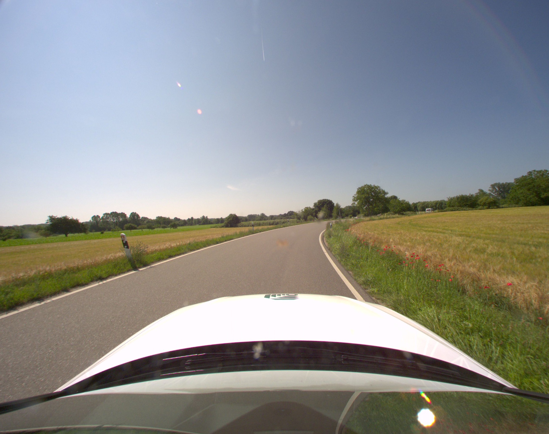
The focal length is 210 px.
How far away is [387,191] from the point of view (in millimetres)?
69287

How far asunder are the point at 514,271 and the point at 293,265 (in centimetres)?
507

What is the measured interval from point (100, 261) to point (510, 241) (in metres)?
19.9

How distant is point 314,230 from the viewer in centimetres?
2250

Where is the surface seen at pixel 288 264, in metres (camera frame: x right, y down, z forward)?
(0.32, 1.54, 6.55)

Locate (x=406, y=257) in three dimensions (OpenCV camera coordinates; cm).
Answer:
(402, 130, 646)

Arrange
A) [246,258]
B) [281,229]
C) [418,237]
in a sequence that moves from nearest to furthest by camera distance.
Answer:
[246,258] < [418,237] < [281,229]

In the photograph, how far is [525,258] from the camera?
20.3 feet

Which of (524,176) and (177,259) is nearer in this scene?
(177,259)

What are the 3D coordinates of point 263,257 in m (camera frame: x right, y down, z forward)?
(-0.55, 1.54, 7.62)

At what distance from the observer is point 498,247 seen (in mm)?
7725

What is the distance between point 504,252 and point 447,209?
8681 cm

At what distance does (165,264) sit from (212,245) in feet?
14.9

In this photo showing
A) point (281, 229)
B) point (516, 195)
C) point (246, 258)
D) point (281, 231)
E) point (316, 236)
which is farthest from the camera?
point (516, 195)

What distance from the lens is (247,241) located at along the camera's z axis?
1282 centimetres

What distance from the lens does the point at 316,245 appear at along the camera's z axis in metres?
10.6

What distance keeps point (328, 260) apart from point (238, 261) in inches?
121

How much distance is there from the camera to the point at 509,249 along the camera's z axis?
7244 millimetres

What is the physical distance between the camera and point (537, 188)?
72433mm

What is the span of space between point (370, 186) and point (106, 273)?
76.1 m

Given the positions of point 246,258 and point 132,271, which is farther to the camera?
point 246,258

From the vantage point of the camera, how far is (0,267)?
10.4m

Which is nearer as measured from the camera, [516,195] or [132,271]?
[132,271]
